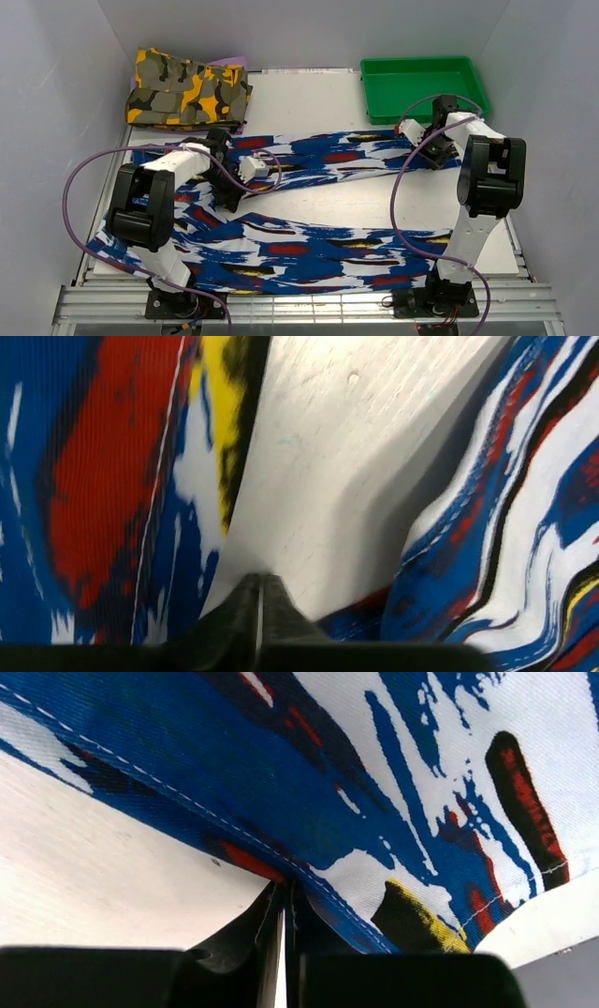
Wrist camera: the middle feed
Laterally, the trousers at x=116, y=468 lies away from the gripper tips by 3.9 cm left.
